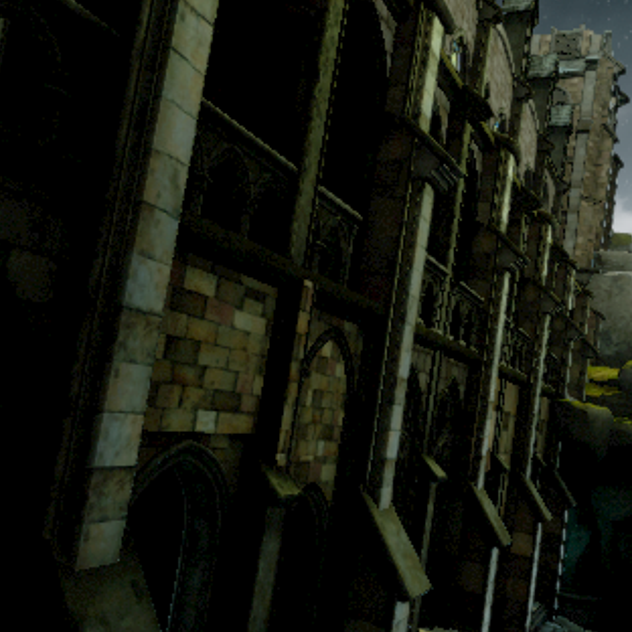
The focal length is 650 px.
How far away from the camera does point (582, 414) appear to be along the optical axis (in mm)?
25364

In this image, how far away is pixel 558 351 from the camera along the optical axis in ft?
86.4

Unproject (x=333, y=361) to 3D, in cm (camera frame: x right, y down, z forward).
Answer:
(25, 69, 968)

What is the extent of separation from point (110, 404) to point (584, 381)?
30056 millimetres

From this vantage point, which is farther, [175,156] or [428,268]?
[428,268]

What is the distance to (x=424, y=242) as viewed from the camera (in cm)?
1099

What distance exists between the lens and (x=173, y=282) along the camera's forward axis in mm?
6491

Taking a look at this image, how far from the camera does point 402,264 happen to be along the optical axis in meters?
10.6

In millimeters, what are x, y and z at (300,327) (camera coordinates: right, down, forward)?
(-203, 148, 8265)

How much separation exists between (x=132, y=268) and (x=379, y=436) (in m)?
6.03

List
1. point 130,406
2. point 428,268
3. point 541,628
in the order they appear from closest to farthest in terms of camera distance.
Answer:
point 130,406, point 428,268, point 541,628

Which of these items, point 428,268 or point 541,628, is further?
point 541,628

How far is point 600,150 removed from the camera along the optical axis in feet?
140

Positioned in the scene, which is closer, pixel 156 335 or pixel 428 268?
pixel 156 335

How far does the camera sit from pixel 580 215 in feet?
137

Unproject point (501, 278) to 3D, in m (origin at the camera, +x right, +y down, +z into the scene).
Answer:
(4.53, -0.91, 15.94)

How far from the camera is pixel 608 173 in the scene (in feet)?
138

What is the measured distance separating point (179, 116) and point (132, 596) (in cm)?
412

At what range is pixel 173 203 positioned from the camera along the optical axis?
5725 millimetres

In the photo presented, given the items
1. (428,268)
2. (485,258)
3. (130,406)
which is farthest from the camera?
(485,258)

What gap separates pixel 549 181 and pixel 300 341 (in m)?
34.0

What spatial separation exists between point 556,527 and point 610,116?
3068cm

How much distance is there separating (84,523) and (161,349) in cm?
188
